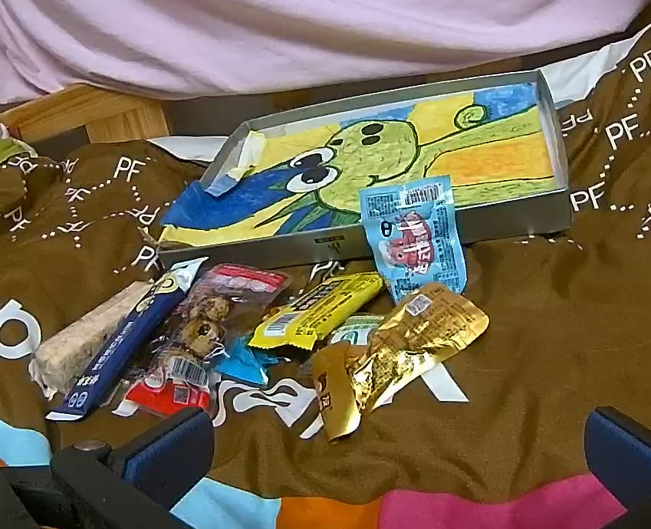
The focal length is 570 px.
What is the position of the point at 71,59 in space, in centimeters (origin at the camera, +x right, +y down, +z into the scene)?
(-34.2, -26.7, 67.1)

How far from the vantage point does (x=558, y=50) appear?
1.953 ft

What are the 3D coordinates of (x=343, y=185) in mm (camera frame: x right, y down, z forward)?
(17, -76, 548)

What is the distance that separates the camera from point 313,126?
2.175 ft

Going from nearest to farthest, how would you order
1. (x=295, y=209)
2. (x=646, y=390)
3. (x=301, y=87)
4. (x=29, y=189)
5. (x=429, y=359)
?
1. (x=646, y=390)
2. (x=429, y=359)
3. (x=295, y=209)
4. (x=29, y=189)
5. (x=301, y=87)

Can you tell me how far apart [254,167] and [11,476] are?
582mm

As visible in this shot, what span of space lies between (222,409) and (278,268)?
0.539 ft

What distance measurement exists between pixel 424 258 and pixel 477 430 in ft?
0.537

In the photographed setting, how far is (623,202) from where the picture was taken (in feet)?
1.359

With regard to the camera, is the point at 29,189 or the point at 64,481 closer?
the point at 64,481

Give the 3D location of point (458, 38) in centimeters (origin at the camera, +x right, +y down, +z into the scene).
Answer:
(14.3, -25.3, 59.1)

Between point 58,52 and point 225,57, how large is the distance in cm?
24.9

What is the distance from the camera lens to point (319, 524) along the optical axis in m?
0.244

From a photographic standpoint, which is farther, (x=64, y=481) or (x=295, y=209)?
(x=295, y=209)

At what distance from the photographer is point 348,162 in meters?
0.578

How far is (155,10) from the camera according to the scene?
629 millimetres

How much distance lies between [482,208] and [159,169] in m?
0.382

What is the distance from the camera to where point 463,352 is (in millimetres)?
296

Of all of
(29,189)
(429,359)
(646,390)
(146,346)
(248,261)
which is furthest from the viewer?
(29,189)

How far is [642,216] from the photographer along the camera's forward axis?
38.8cm

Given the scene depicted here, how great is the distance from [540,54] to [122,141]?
1.774ft

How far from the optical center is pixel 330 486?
0.257 meters

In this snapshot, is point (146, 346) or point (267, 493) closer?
point (267, 493)
